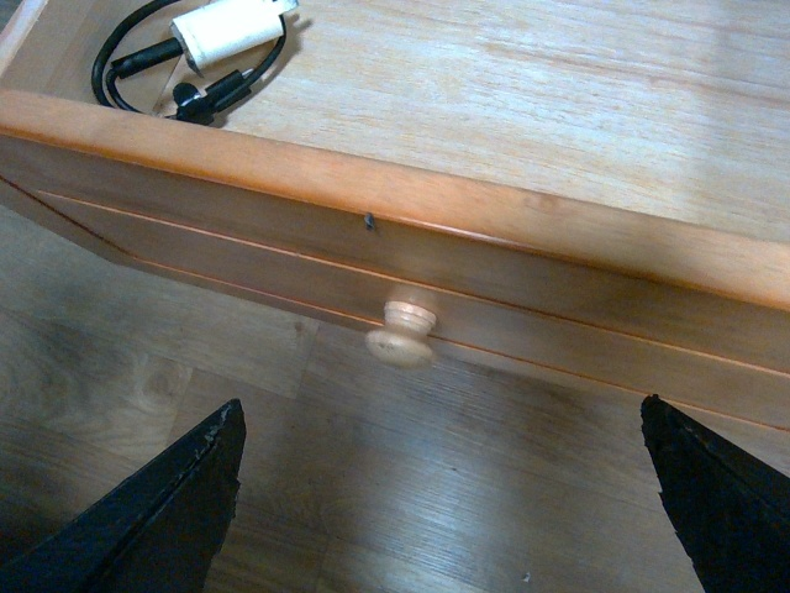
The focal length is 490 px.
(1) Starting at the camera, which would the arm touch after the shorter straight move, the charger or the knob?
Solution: the knob
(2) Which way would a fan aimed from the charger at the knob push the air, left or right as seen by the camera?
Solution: right
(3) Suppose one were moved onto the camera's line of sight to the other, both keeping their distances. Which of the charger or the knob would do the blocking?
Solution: the knob
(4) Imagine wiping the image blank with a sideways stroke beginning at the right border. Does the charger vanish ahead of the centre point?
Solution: no
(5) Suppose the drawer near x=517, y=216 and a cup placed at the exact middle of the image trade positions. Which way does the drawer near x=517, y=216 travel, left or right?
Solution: left
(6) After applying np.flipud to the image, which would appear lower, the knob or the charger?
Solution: the charger
